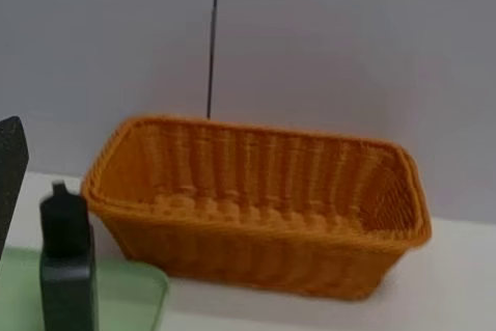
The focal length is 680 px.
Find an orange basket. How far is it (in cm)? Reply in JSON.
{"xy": [263, 208], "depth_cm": 69.9}
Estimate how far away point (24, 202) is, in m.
0.668
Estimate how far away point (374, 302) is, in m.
0.570
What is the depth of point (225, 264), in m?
0.568
